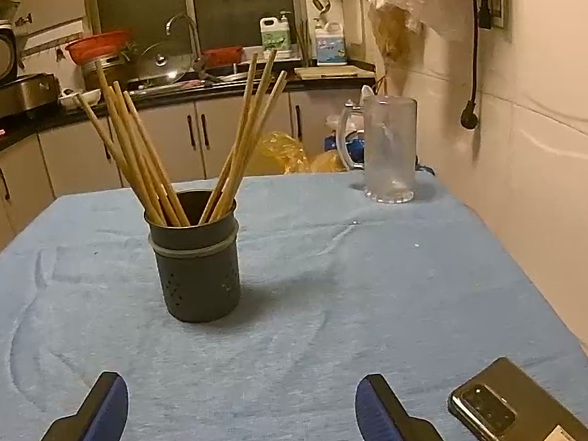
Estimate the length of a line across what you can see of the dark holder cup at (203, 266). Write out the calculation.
True span ≈ 7.1 cm
Edges: (159, 277), (237, 258)
Apparent span = √((237 - 159)² + (277 - 258)²) = 80 px
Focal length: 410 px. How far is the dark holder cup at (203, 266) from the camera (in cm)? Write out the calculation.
Distance = focal length × true span / apparent span = 410 × 7.1 / 80 = 36.4 cm
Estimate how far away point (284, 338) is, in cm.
34.0
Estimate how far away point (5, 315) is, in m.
0.402
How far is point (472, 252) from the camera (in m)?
0.423
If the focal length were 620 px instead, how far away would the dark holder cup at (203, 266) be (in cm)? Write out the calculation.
Distance = focal length × true span / apparent span = 620 × 7.1 / 80 = 55.0 cm
